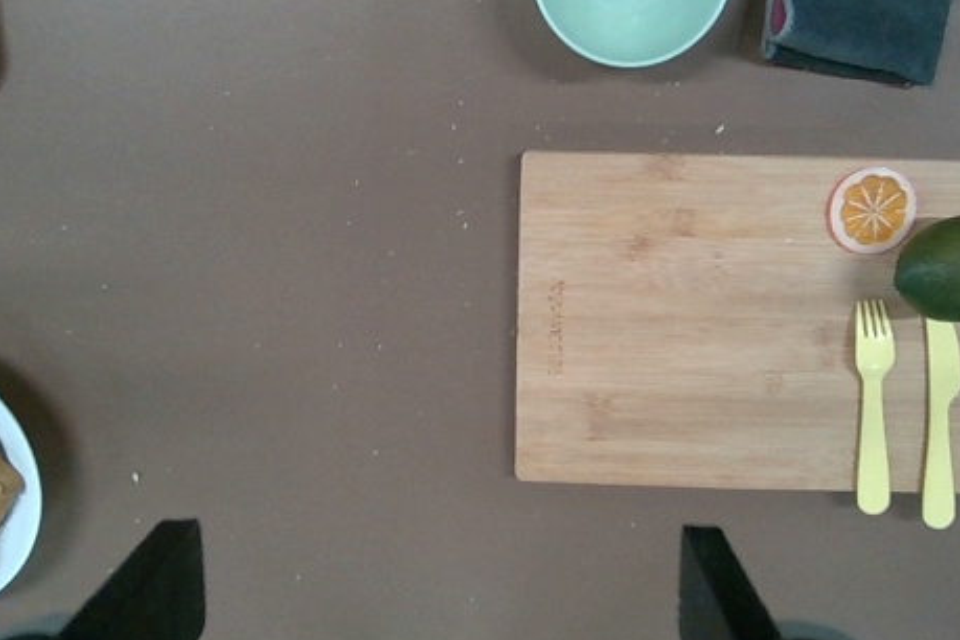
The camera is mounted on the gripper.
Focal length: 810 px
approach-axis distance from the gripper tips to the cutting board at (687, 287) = 38.9 centimetres
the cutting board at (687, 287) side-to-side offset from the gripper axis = right by 14.0 centimetres
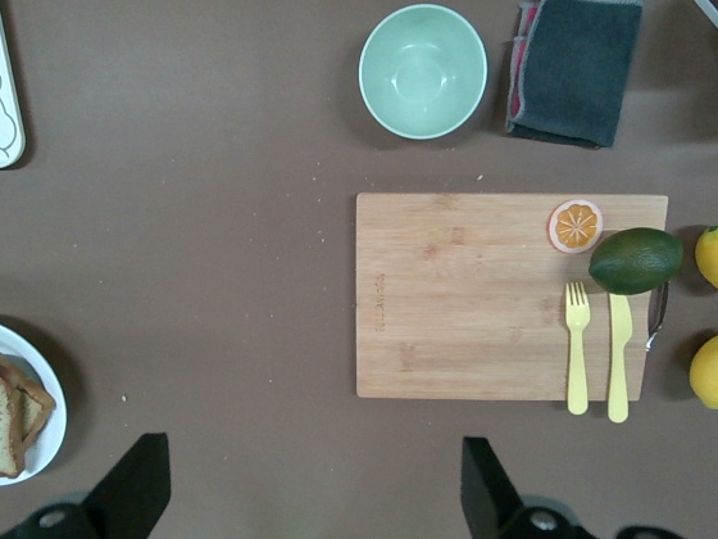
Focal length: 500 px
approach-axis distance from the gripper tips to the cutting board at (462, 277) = 38.4 centimetres
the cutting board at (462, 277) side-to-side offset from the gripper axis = right by 13.4 centimetres
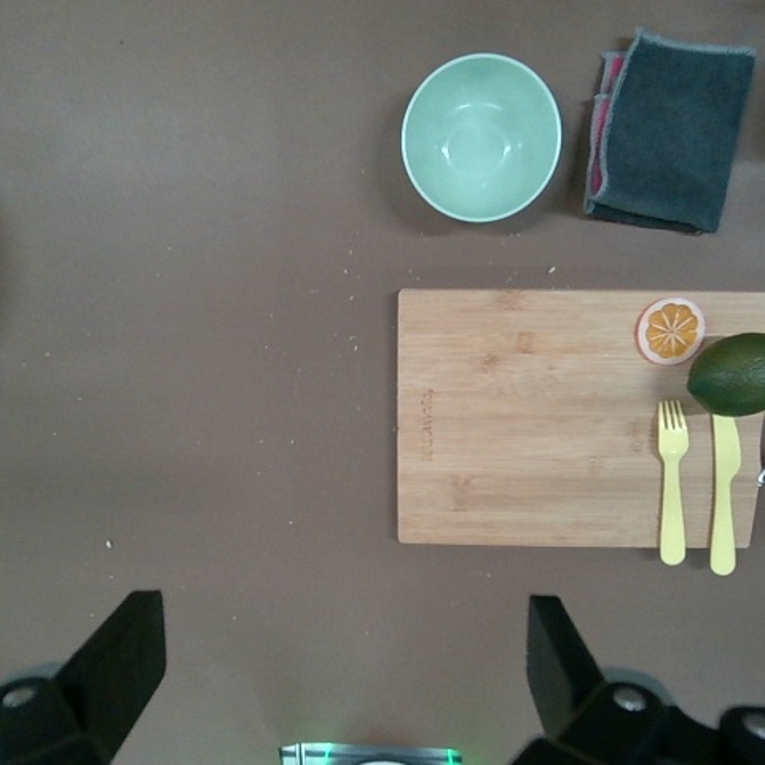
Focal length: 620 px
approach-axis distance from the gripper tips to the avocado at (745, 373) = 31.3 centimetres
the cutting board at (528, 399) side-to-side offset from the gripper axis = right by 13.4 centimetres
